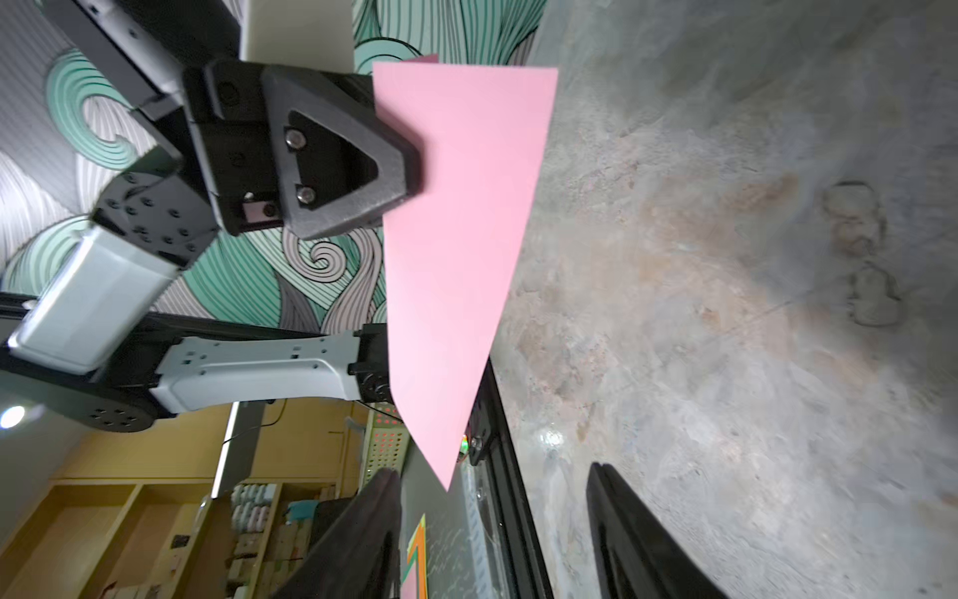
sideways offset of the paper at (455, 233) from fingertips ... 1.1 centimetres to the left
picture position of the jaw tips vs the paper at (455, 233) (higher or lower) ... lower
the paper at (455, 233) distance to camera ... 10.7 centimetres
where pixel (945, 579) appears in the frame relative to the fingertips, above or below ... below
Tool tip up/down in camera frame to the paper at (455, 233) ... up
